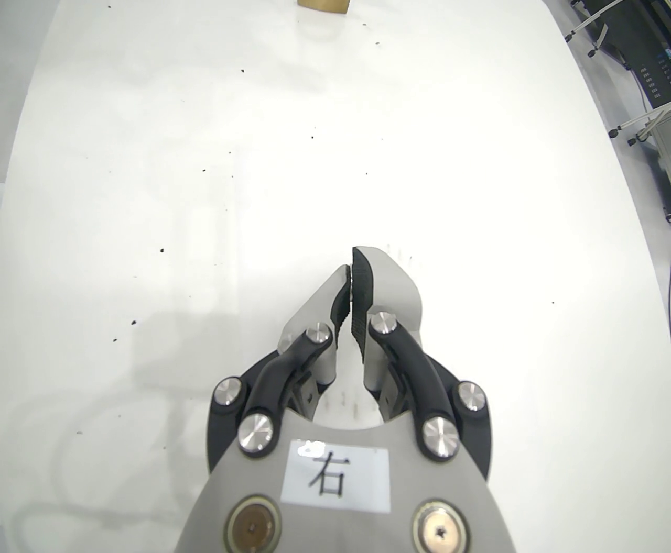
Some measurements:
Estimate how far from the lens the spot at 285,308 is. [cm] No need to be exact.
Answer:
The depth is 15 cm.
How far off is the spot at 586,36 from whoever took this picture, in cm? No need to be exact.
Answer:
The camera is 231 cm from the spot at 586,36.
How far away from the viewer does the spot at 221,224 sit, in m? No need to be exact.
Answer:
Depth: 0.15 m.
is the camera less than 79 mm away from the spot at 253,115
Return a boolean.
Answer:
false
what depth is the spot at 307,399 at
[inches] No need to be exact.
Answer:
Its depth is about 3 in.
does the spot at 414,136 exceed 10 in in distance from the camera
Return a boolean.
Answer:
false
